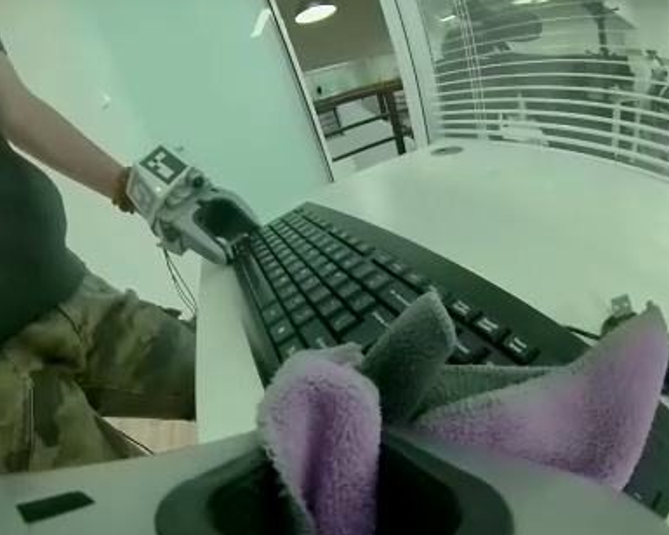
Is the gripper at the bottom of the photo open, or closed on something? Closed on something soft
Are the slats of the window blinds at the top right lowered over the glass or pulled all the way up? The blinds are lowered, with gaps between the slats.
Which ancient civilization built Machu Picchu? The Inca
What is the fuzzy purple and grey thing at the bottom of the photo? It is a soft, fuzzy cloth.
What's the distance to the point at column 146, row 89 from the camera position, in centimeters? It's 101.9 cm away.
